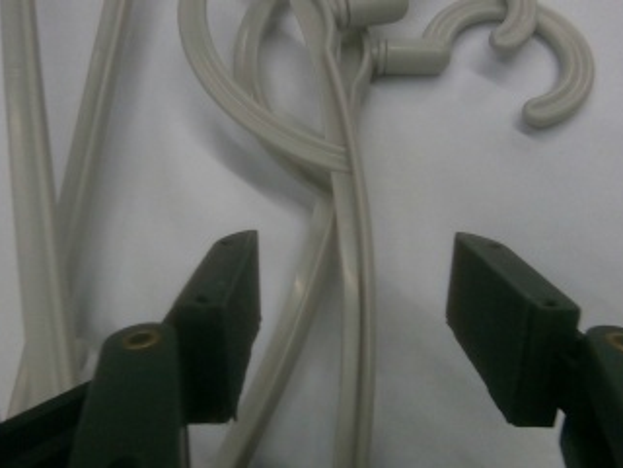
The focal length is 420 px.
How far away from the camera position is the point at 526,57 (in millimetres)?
161

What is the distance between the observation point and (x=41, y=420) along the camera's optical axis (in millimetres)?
58

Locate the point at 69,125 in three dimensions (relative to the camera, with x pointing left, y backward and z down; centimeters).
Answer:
(9.5, -16.6, -4.2)

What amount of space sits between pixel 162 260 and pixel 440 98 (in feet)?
0.380

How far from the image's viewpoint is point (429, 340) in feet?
0.411

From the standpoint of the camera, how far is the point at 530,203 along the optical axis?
14.0cm

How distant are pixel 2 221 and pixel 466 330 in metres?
0.158

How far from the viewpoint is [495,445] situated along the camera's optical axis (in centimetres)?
11.3

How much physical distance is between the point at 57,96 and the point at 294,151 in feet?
0.348

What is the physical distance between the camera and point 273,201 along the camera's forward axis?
0.481 ft

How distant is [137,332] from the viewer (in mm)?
65

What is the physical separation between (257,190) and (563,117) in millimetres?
111

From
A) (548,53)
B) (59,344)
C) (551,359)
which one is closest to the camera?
(551,359)

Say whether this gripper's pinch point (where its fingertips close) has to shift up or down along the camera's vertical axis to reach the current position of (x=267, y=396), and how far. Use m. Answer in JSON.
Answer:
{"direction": "down", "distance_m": 0.039}

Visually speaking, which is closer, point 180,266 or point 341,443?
point 341,443

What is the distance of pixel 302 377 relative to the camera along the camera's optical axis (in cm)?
12.4

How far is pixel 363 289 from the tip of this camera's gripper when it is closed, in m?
0.020

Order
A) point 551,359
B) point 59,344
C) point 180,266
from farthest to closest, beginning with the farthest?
point 180,266, point 59,344, point 551,359

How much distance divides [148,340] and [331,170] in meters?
0.088

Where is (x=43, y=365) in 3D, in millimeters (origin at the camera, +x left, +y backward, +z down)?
(67, -107, 33)

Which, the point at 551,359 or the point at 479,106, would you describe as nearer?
the point at 551,359

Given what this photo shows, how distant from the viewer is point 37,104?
16.6 centimetres

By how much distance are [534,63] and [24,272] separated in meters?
0.197

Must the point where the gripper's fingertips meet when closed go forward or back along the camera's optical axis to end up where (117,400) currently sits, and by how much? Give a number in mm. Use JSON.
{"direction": "back", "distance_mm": 60}

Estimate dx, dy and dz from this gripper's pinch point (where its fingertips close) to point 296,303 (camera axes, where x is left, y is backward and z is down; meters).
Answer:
(0.015, -0.018, 0.015)

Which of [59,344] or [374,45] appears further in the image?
[374,45]

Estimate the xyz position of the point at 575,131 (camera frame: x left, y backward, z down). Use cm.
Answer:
(-9.4, -14.8, -3.6)
